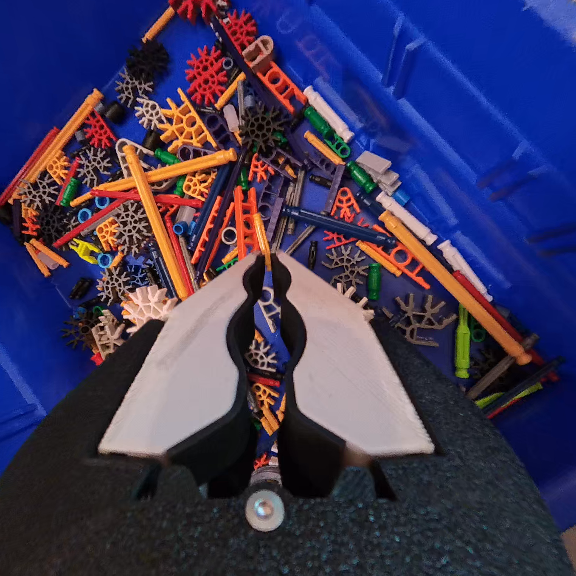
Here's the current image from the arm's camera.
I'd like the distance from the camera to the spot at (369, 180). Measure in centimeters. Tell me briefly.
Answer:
From where the picture was taken, the spot at (369, 180) is about 16.6 centimeters away.
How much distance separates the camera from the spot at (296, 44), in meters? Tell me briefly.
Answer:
From where the picture was taken, the spot at (296, 44) is about 0.154 meters away.
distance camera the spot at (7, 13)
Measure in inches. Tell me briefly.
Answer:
In this image, the depth of the spot at (7, 13) is roughly 5.5 inches.
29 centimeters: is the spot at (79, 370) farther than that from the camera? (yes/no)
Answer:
no
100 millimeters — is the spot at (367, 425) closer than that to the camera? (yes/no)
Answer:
yes
